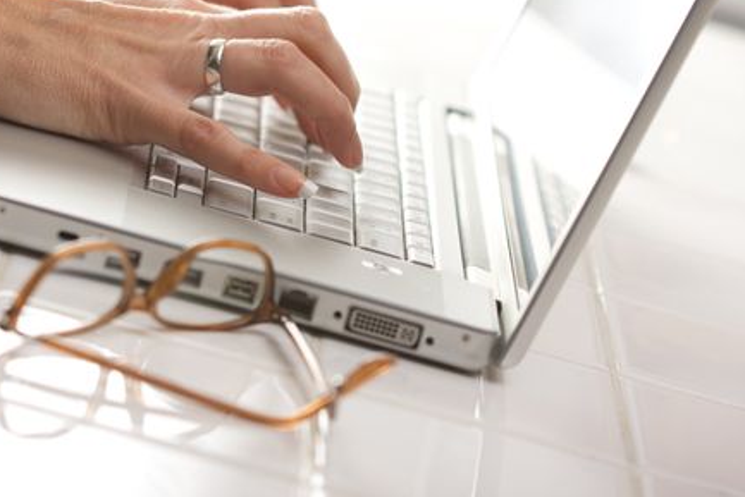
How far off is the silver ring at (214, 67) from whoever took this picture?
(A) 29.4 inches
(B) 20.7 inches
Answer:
A
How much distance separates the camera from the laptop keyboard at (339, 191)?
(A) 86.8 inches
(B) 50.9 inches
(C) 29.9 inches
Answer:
C
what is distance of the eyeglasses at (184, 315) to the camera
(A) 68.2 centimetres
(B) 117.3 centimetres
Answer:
A
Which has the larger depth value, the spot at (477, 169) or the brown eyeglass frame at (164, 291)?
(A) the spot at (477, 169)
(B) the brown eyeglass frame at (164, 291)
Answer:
A
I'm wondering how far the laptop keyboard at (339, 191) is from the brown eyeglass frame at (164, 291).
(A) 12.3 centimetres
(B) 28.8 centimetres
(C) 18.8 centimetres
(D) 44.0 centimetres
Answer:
A
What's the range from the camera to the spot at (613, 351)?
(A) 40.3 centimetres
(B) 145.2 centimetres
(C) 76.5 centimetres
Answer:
C
